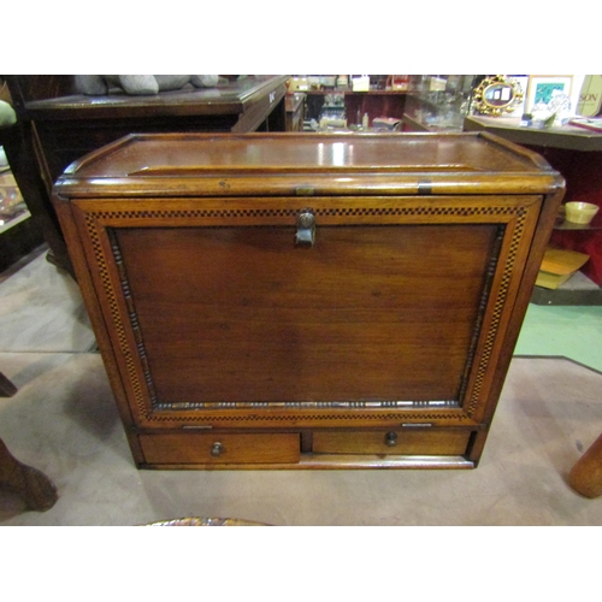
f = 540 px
**Need to know the nearer one: the brass latch or the drawer front at pixel (220,448).**
The brass latch

**Please give distance of the drawer front at pixel (220,448) from the spot at (352,497).**
Around 0.204 metres

**Which of the mahogany cabinet at pixel (306,291) and the spot at (352,497) is the camera farther from?**
The spot at (352,497)

**Looking at this photo, what's the depth of the spot at (403,340)?**
Around 0.693 metres

**how far the brass latch at pixel (306,229) from the mahogany cabinet at pixel (306,291)**
Around 0.088 metres

**So is the spot at (121,377) further from the camera than 0.54 metres, would you say?**
Yes

